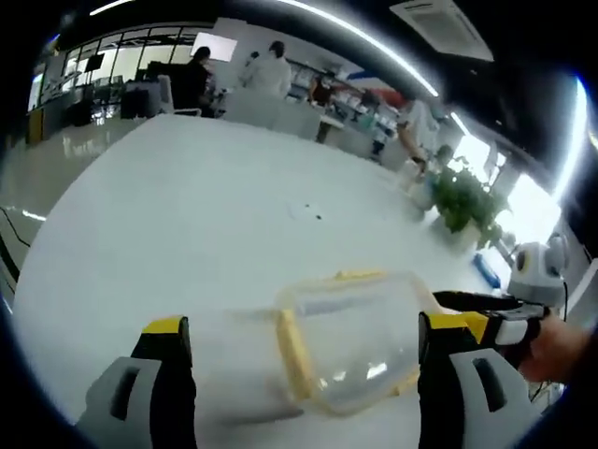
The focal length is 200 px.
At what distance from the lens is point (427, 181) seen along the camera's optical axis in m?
0.687

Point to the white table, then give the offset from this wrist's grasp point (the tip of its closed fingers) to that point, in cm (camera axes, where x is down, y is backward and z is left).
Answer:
(187,215), offset (-6.4, -11.9, 16.2)

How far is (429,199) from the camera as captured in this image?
27.05 inches

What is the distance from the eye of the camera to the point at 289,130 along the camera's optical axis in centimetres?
84.0

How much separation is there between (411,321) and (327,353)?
0.156m

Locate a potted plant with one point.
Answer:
(458, 196)

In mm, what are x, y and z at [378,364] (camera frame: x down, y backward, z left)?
(158, -174, -85)

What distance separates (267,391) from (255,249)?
171 millimetres

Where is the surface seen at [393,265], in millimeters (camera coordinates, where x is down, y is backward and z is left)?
(74, -337, -165)

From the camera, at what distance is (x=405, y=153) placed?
129.5 centimetres

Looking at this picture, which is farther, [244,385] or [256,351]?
[256,351]

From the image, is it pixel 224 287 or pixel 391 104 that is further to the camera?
pixel 391 104

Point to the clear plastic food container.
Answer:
(360, 346)

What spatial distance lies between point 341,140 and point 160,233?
8.758 feet

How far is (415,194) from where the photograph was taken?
746mm

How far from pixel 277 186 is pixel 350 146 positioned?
7.639ft

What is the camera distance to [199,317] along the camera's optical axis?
0.501 feet

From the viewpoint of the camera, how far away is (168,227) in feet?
0.703

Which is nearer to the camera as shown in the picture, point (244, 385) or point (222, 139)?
point (244, 385)

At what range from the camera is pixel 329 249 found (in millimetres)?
305
